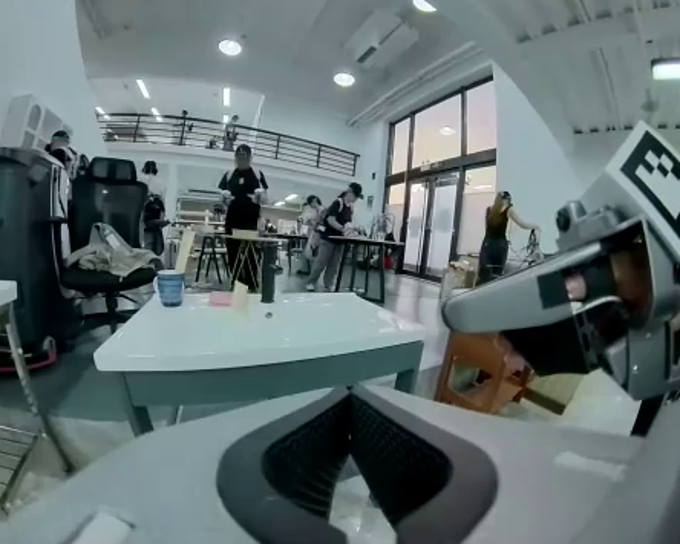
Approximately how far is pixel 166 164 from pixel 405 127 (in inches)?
243.36

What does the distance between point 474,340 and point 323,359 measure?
106.6 centimetres

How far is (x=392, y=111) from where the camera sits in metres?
5.310

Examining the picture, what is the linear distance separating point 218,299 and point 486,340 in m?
1.265

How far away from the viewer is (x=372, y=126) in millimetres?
6178

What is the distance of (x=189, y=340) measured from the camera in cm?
39.3

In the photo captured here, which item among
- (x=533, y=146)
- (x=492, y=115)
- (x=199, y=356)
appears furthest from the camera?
(x=492, y=115)

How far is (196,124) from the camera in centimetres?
505.9

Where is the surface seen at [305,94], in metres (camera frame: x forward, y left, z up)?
(5.550, 1.021, 4.971)

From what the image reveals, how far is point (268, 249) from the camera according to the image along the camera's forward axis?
69.3 cm

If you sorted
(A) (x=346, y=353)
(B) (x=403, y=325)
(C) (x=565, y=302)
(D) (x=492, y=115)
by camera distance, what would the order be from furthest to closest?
(D) (x=492, y=115) → (B) (x=403, y=325) → (A) (x=346, y=353) → (C) (x=565, y=302)

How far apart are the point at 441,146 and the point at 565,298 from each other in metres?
5.773

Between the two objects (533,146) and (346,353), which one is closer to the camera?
(346,353)

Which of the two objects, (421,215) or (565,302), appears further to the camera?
(421,215)

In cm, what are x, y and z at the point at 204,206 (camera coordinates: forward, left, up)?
(553.3, 356.0, 172.3)

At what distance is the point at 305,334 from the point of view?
19.53 inches

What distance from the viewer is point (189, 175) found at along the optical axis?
5.083 m

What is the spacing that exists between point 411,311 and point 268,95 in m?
6.724

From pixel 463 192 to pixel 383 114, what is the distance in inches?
132.63

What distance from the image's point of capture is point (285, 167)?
597.9 cm

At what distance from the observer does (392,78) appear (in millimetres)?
4901

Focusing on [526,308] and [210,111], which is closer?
[526,308]

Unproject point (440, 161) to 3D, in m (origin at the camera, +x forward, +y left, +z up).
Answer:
(4.594, -2.205, 2.476)
